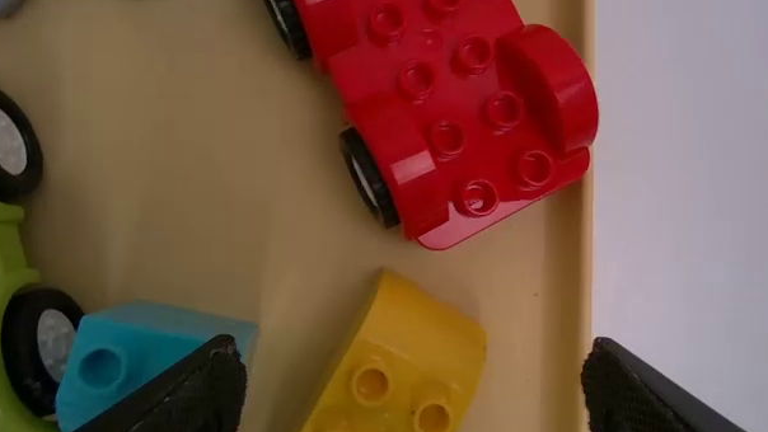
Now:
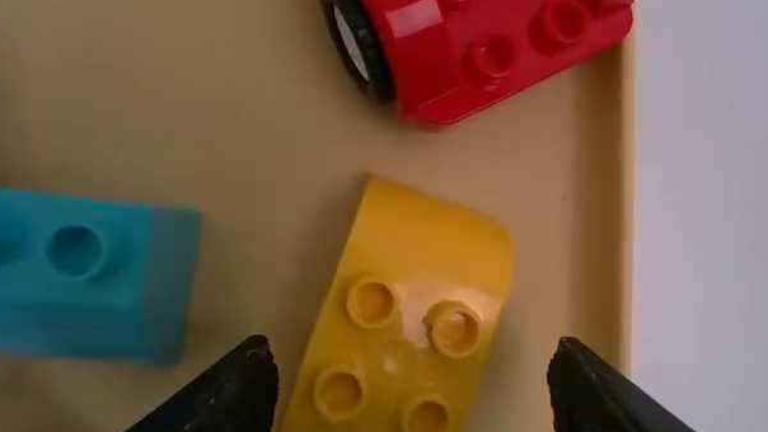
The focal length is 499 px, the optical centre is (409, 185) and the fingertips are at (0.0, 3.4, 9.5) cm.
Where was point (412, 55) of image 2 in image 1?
[411, 196]
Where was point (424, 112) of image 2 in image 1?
[422, 241]
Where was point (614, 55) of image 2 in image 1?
[576, 186]
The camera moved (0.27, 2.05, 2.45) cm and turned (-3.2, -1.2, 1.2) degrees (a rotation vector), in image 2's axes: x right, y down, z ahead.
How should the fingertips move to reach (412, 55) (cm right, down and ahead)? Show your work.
Same point in image 1: (411, 196)
Lens distortion: small
With the camera's turn undone = (411, 196) rotated by (3.2, 1.2, -1.2) degrees = (421, 168)
Shift in y = 168 − 55 = 113 px
Pixels from centre = 168 − 185 = -17 px
Depth = (focal length × move down − pixels from centre × move ahead) / shift = (499 × 2.05 − (-17) × 2.45) / 113 = (1022.95 − (-41.65)) / 113 = 1064.6 / 113 = 9.4 cm
Right of the camera = (x − centre x) × depth / focal length = (412 − 409) × 9.4 / 499 = 0.1 cm
Down from the camera = (y − centre y) × depth / focal length = (55 − 185) × 9.4 / 499 = -2.4 cm
Offset = (right, down, depth) − fingertips = (0.1, -2.4, 9.4) − (0.0, 3.4, 9.5) = (0.1, -5.8, -0.1) cm
Is that point where the fingertips would close? no
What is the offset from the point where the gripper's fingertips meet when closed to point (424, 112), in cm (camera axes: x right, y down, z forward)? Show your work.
Same point in image 1: (422, 241)
Lens distortion: small
With the camera's turn undone = (422, 241) rotated by (3.2, 1.2, -1.2) degrees = (433, 213)
Shift in y = 213 − 112 = 101 px
Pixels from centre = 213 − 185 = 28 px
Depth = (focal length × move down − pixels from centre × move ahead) / shift = (499 × 2.05 − 28 × 2.45) / 101 = (1022.95 − 68.6) / 101 = 954.35 / 101 = 9.4 cm
Right of the camera = (x − centre x) × depth / focal length = (424 − 409) × 9.4 / 499 = 0.3 cm
Down from the camera = (y − centre y) × depth / focal length = (112 − 185) × 9.4 / 499 = -1.4 cm
Offset = (right, down, depth) − fingertips = (0.3, -1.4, 9.4) − (0.0, 3.4, 9.5) = (0.3, -4.8, -0.1) cm
Is that point where the fingertips would close? no
